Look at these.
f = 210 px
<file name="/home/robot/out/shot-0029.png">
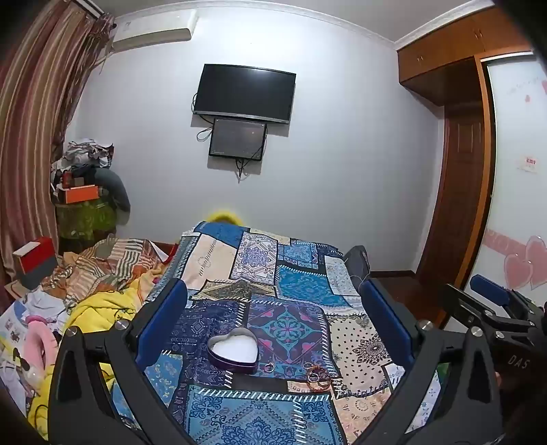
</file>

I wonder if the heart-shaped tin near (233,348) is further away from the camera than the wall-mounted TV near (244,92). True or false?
false

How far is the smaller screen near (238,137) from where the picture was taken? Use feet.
about 4.7 feet

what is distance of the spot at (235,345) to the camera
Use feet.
about 1.2 feet

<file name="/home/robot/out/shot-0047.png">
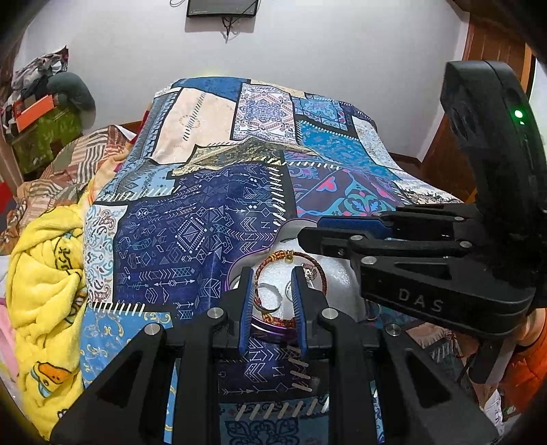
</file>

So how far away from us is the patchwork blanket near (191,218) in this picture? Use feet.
about 0.6 feet

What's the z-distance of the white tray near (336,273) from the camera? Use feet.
about 0.5 feet

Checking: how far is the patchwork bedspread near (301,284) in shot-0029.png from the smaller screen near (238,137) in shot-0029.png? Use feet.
about 3.7 feet

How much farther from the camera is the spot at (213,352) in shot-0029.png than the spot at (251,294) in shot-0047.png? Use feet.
0.7 feet

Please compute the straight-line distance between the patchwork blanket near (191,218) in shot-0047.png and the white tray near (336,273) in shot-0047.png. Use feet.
about 0.5 feet

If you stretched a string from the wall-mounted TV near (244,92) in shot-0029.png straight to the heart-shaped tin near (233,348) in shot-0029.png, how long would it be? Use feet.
about 5.2 feet

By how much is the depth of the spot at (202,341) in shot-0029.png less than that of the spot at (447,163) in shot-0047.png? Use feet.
3.5 feet

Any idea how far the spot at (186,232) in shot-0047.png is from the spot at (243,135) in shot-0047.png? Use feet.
about 1.2 feet

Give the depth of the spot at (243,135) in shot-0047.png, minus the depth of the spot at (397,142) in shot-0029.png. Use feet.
-3.9 feet

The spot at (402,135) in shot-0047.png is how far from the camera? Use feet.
about 5.3 feet

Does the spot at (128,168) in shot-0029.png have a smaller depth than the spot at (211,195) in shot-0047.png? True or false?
false

